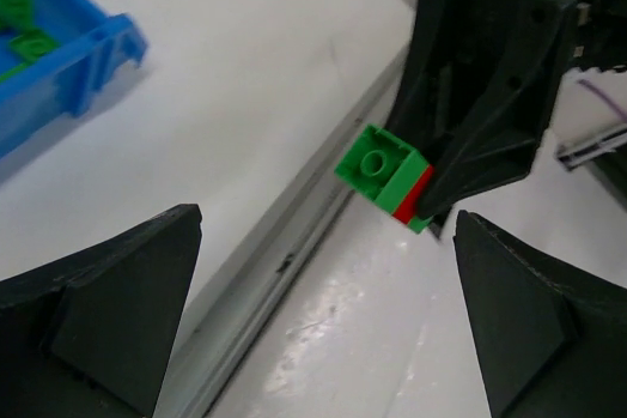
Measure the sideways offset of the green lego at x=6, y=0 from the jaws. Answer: 0.281 m to the left
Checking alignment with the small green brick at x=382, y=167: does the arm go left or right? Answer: right
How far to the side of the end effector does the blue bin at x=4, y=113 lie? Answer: 0.218 m to the left
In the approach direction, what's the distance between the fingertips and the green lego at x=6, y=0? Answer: 0.273 m
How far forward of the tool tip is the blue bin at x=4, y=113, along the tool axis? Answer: 0.137 m
